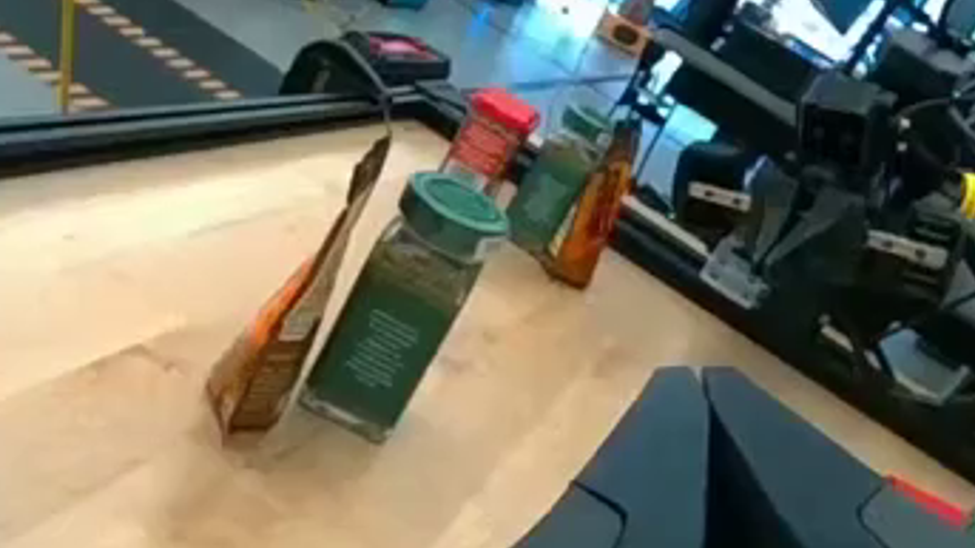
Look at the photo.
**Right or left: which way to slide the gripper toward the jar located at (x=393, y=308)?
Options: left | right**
left

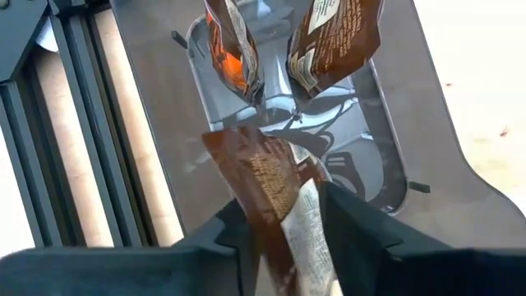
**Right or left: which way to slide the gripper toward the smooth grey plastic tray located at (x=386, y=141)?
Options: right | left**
right

